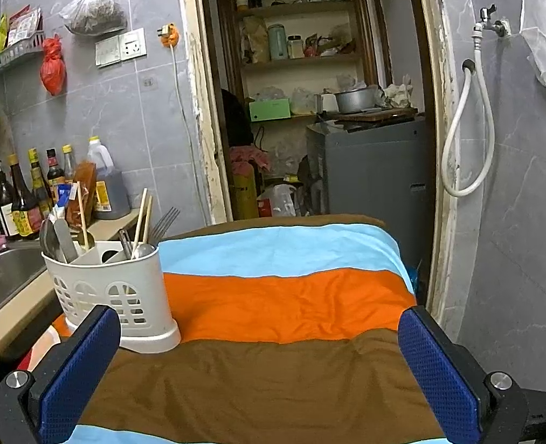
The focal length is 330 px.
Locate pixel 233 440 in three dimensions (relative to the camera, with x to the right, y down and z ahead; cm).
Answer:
(-3.2, 19.0, 24.2)

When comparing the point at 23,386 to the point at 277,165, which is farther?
the point at 277,165

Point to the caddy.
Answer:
(114, 291)

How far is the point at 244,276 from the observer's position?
1.722 feet

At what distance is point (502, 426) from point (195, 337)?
0.39 metres

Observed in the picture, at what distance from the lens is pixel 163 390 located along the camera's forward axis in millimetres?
305

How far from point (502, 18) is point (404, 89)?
0.80 metres

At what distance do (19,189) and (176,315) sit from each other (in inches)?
29.14

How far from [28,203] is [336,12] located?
6.919 feet

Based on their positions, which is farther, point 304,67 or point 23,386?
point 304,67

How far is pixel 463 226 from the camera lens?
94.4 cm

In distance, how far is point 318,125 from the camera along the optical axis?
1.55 metres

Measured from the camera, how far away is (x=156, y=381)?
1.046 ft

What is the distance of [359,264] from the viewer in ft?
1.72

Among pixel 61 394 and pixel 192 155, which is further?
pixel 192 155

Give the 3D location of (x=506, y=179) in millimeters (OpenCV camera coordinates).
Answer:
(647, -110, 746)

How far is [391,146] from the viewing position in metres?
1.25

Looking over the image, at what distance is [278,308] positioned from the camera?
17.38 inches
